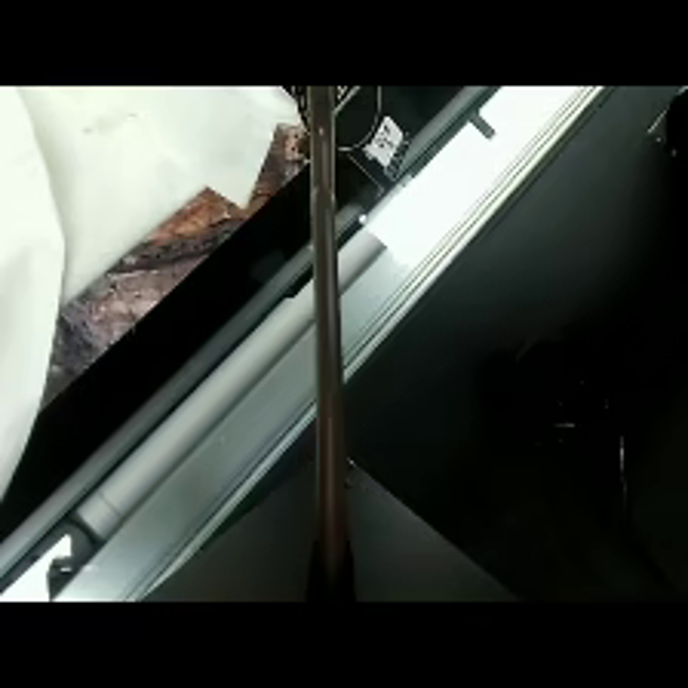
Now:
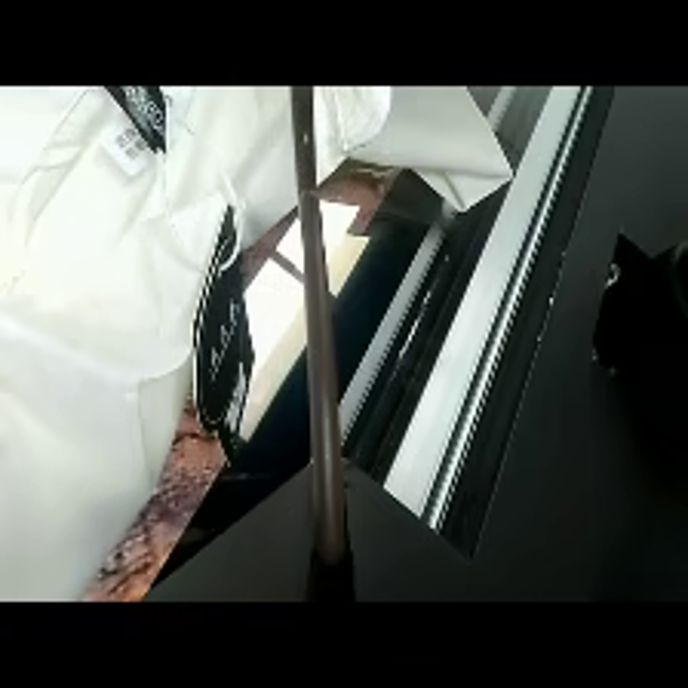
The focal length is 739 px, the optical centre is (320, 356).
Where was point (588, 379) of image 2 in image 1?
[631, 148]
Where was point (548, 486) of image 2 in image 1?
[558, 223]
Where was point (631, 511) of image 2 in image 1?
[639, 261]
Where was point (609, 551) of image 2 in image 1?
[604, 284]
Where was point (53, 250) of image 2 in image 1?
out of view
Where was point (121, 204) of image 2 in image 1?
out of view
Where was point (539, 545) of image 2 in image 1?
[534, 262]
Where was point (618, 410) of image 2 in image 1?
[657, 180]
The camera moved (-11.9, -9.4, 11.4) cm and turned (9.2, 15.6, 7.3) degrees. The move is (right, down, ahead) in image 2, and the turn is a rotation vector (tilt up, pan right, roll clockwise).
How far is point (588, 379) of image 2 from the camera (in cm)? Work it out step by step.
Same point in image 1: (631, 148)
Lens distortion: small
Without the rotation = (631, 148) rotated by (-9.2, -15.6, -7.3) degrees = (389, 260)
Parallax in x = 389 − 588 = -199 px
Pixels from centre = 389 − 320 = 69 px
Depth = (focal length × move right − pixels from centre × move ahead) / parallax = (739 × (-11.9) − 69 × 11.4) / (-199) = (-8794.1 − 786.6) / (-199) = -9580.7 / (-199) = 48.1 cm
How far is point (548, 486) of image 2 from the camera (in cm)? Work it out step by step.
Same point in image 1: (558, 223)
Lens distortion: small
Without the rotation = (558, 223) rotated by (-9.2, -15.6, -7.3) degrees = (337, 332)
Parallax in x = 337 − 548 = -211 px
Pixels from centre = 337 − 320 = 17 px
Depth = (focal length × move right − pixels from centre × move ahead) / parallax = (739 × (-11.9) − 17 × 11.4) / (-211) = (-8794.1 − 193.8) / (-211) = -8987.9 / (-211) = 42.6 cm
